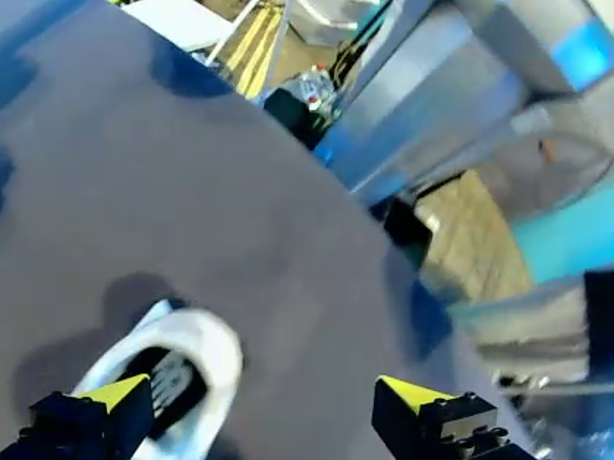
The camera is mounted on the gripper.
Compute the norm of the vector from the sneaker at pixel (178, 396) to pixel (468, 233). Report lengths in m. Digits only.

1.929

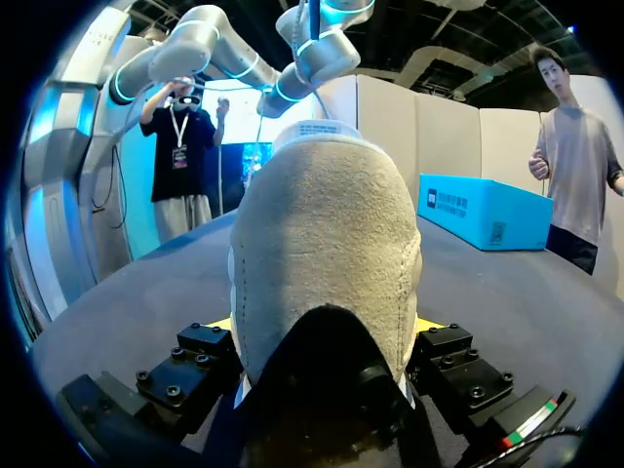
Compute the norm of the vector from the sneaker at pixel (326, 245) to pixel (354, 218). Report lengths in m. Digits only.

0.013

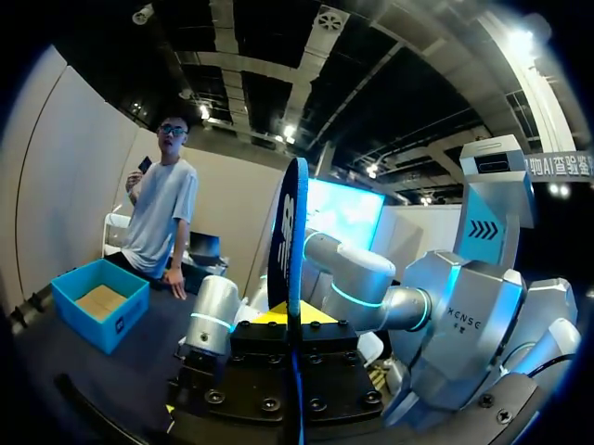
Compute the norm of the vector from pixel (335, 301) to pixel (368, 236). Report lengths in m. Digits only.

1.473

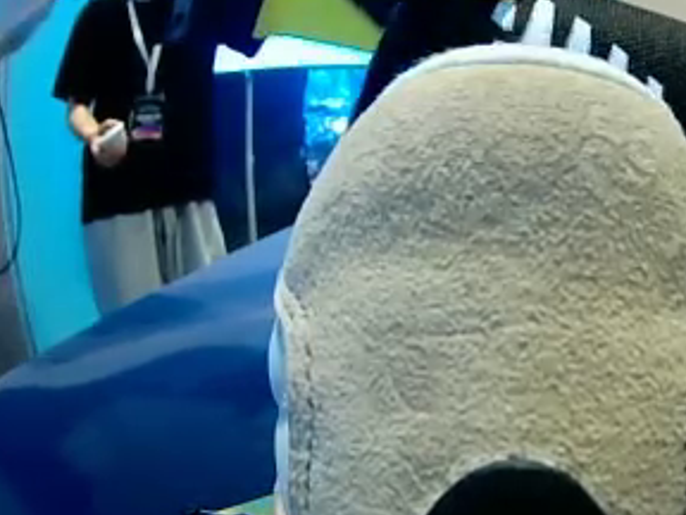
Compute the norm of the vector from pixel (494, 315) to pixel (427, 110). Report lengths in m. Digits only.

0.031

